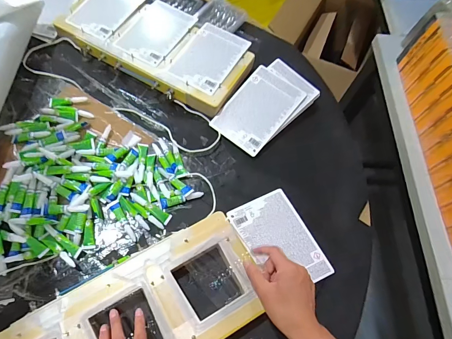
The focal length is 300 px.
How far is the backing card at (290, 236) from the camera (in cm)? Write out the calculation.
Endpoints: (259, 197), (314, 283)
Physical span ≈ 17.7 cm
Apparent span = √((314 − 259)² + (283 − 197)²) = 102 px
Depth = focal length × physical span ÷ apparent span = 300 × 17.7 ÷ 102 = 52.1 cm
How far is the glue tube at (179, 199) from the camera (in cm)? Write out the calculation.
Endpoints: (160, 204), (203, 195)
Physical span ≈ 8.0 cm
Apparent span = √((203 − 160)² + (204 − 195)²) = 44 px
Depth = focal length × physical span ÷ apparent span = 300 × 8.0 ÷ 44 = 54.5 cm
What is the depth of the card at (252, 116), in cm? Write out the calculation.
Endpoints: (282, 80), (232, 142)
Physical span ≈ 15.9 cm
Apparent span = √((282 − 232)² + (142 − 80)²) = 80 px
Depth = focal length × physical span ÷ apparent span = 300 × 15.9 ÷ 80 = 59.6 cm
